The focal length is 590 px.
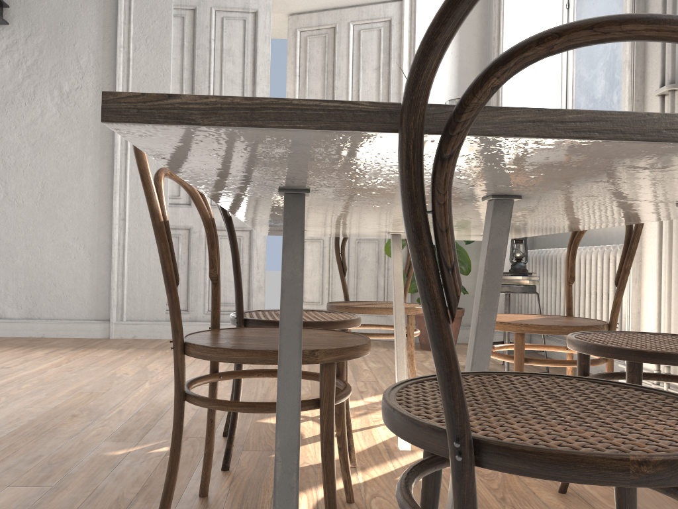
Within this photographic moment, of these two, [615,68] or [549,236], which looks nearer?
[615,68]

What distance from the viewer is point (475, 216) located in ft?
4.84

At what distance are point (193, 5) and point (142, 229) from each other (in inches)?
72.7

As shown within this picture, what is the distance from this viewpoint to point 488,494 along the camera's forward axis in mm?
1614

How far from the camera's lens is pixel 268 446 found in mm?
1992

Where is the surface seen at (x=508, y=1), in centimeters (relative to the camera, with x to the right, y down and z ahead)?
(130, -197, 449)

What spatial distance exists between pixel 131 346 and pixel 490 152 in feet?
13.1

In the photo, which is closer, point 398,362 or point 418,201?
point 418,201

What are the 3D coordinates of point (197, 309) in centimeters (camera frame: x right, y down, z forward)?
(-114, 40, 472)

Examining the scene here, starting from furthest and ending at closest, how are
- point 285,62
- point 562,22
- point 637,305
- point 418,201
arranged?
point 285,62 → point 562,22 → point 637,305 → point 418,201

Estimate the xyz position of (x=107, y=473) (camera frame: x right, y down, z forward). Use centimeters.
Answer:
(-67, 62, 171)

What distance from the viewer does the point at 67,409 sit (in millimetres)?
2414

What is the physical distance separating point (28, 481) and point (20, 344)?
2.95m

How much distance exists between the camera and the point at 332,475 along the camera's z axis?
1.19 m

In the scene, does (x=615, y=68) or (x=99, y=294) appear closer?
(x=615, y=68)

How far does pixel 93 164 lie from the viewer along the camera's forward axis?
15.3ft

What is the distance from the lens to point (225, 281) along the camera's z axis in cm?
475

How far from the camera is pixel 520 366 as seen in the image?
1.83 m

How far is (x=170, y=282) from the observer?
1.22 meters

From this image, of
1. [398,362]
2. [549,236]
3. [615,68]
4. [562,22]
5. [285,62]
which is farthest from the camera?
[285,62]

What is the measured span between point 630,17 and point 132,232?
4.59m

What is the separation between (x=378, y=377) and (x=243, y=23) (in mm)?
3150

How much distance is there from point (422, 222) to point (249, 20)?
4.70m
